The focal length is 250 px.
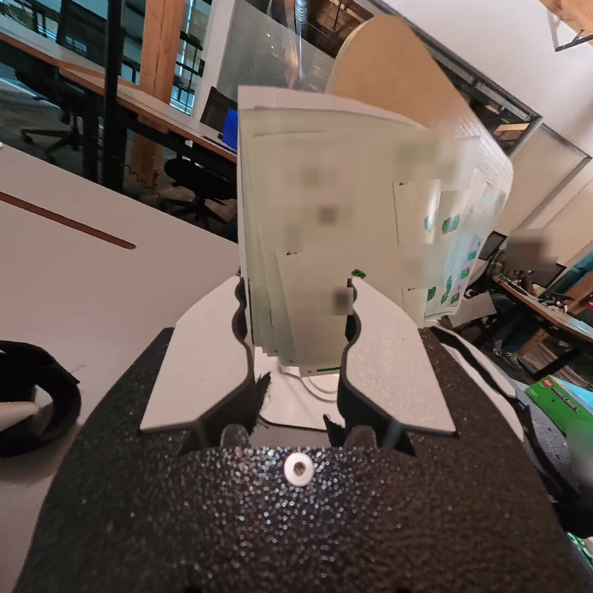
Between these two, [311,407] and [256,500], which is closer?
[256,500]

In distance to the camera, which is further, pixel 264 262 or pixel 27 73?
pixel 27 73

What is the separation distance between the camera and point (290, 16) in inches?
111.18

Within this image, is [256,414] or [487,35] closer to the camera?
[256,414]

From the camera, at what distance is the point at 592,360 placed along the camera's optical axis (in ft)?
12.885

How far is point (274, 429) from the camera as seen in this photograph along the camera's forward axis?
30.3 cm

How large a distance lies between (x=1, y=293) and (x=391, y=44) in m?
0.397

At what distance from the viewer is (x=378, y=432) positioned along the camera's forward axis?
0.067m

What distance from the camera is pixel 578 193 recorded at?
3503 mm

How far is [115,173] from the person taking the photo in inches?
67.38

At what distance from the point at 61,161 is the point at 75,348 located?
274.5cm

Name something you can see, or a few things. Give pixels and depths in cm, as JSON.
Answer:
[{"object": "green box", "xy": [558, 404], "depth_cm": 64.0}, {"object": "white table", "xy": [96, 288], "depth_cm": 29.4}, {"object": "black strap", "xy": [38, 394], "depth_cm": 19.2}]

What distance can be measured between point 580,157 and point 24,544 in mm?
5432

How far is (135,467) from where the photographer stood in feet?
0.174

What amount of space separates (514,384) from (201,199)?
2.180 m

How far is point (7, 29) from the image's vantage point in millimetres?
1324

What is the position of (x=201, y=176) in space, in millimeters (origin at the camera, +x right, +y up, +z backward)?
(-743, 938, -1941)

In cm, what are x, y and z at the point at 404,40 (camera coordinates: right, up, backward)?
(7.6, 18.0, -17.5)
